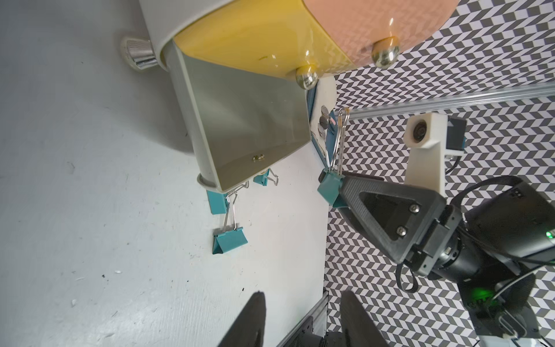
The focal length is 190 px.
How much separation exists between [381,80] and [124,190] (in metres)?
0.76

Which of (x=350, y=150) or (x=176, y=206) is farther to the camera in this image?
(x=350, y=150)

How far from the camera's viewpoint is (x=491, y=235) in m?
0.19

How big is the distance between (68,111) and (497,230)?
38.2 cm

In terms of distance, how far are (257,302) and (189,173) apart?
7.84 inches

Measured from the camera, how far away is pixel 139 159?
18.8cm

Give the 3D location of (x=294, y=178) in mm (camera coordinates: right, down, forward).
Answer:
(12, -10, 518)

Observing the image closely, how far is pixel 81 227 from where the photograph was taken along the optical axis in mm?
152

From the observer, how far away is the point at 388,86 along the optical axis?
69.7 cm

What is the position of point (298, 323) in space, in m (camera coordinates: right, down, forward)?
(0.022, 0.382, 0.562)

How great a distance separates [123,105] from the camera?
17.5cm

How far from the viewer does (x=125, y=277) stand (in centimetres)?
18.0

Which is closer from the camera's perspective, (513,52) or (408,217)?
(408,217)

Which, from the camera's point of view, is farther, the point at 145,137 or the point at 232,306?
the point at 232,306

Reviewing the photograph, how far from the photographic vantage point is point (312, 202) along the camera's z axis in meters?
0.65

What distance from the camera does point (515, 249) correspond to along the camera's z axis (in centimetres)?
18.4

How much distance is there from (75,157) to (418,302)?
3.046 ft
